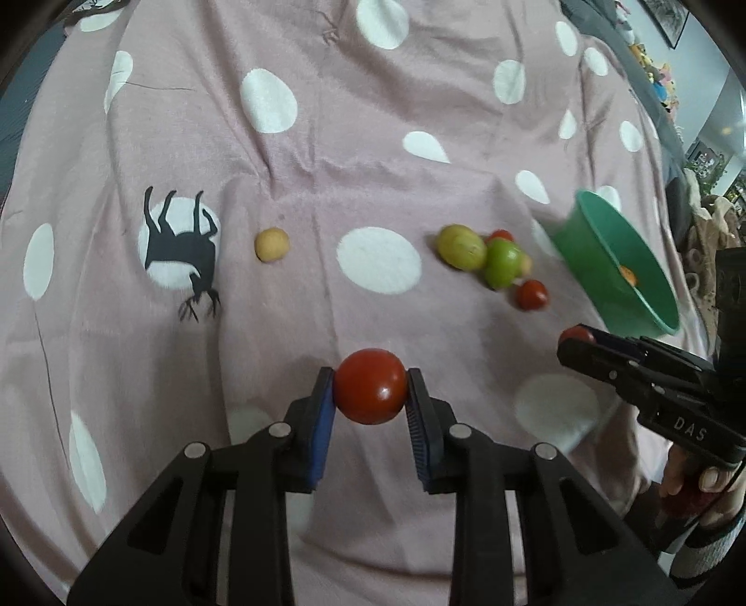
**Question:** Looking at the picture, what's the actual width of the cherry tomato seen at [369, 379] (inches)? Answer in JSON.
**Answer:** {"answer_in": 1.1}

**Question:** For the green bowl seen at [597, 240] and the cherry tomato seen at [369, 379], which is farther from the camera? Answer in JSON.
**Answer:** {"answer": "green bowl"}

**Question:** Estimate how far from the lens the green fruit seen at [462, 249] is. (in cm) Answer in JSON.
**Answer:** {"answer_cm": 21.9}

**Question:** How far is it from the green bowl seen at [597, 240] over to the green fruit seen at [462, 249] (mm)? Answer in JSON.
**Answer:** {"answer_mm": 131}

